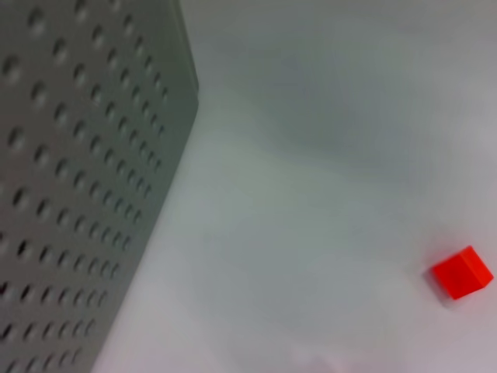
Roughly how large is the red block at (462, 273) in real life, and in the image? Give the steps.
Real size ≈ 1.8 cm
Edges: (442, 286), (483, 262)
Apparent size = √((483 − 442)² + (286 − 262)²) = 48 px
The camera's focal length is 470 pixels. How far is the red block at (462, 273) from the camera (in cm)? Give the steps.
Distance from the camera = focal length × real size ÷ apparent size = 470 × 1.8 ÷ 48 = 17.6 cm
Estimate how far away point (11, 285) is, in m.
0.11
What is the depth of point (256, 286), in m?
0.20
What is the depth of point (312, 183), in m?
0.21
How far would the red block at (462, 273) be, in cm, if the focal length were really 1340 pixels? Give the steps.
Distance from the camera = focal length × real size ÷ apparent size = 1340 × 1.8 ÷ 48 = 50.2 cm
